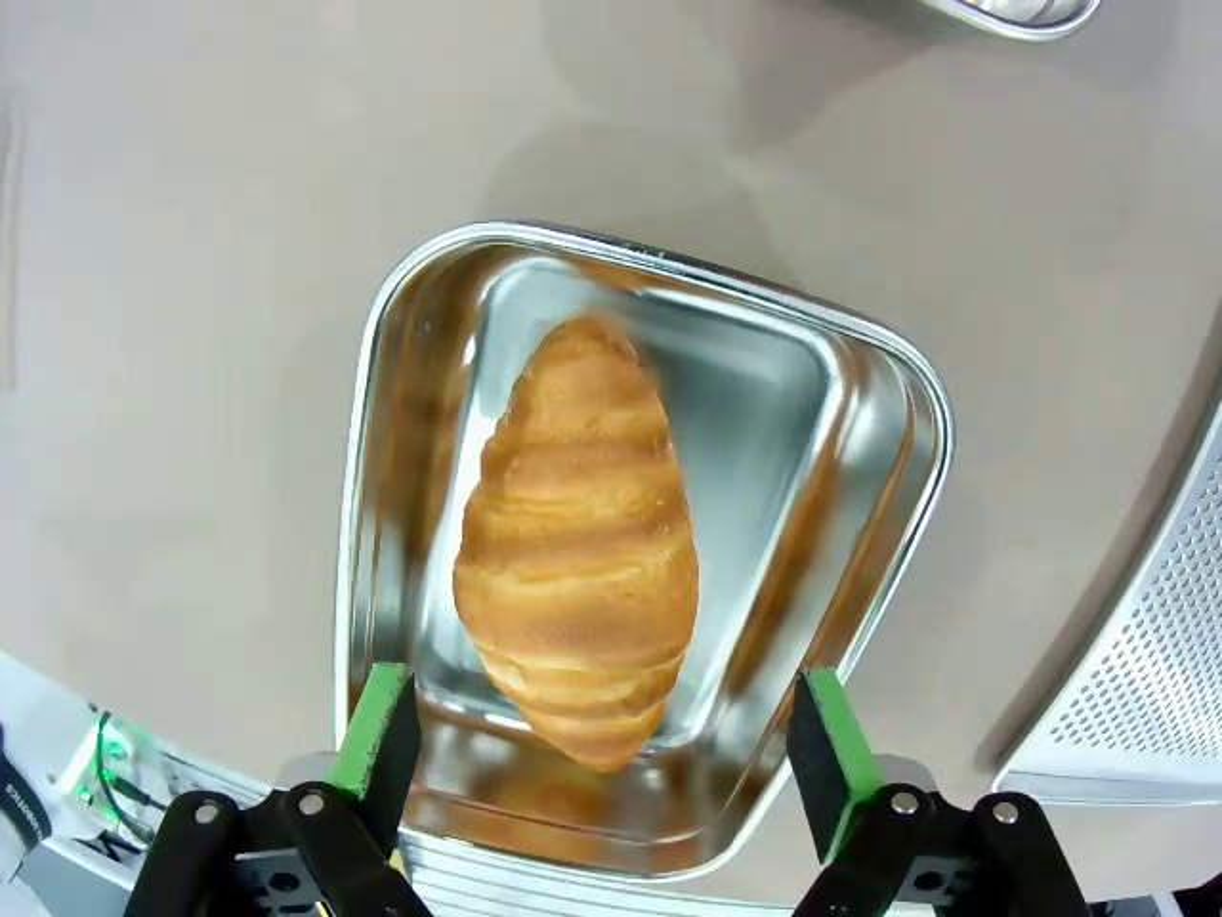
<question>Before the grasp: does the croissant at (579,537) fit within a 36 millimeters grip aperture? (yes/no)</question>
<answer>no</answer>
